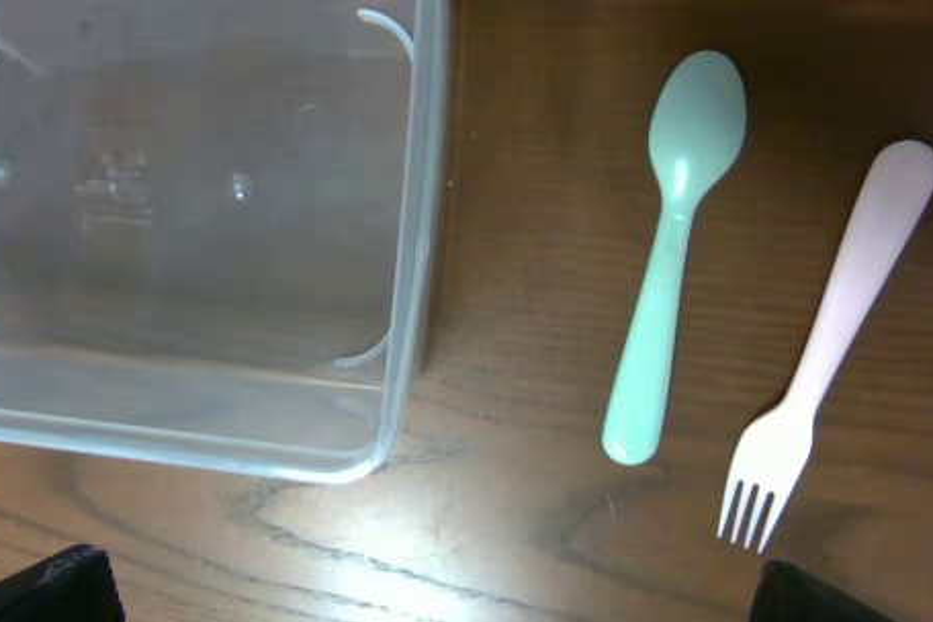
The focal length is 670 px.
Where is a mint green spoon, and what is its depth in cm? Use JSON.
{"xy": [700, 119], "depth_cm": 24.2}
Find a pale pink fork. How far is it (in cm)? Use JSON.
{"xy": [772, 451], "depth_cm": 25.6}
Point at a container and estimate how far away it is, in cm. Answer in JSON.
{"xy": [109, 185], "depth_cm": 29.4}
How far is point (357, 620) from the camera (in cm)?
30.0
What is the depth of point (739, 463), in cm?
26.0
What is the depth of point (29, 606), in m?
0.077
